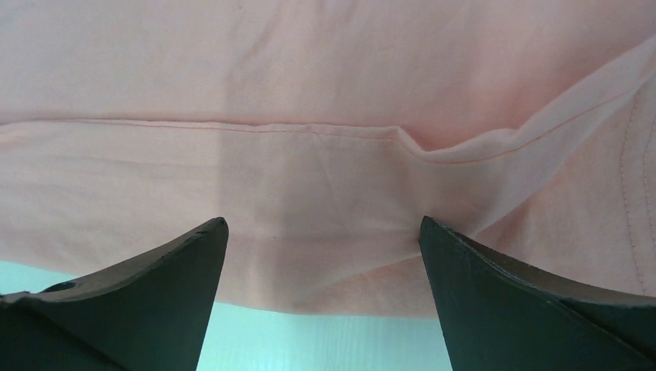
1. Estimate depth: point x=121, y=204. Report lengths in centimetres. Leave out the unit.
19.4
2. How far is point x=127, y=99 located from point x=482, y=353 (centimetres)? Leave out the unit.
20.4
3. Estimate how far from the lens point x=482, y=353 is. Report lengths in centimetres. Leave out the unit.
9.2
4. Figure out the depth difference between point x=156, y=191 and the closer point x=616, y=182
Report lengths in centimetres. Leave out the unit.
5.6
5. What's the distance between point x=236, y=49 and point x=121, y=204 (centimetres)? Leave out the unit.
11.3
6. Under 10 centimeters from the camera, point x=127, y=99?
no
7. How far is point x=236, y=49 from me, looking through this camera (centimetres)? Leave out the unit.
16.5
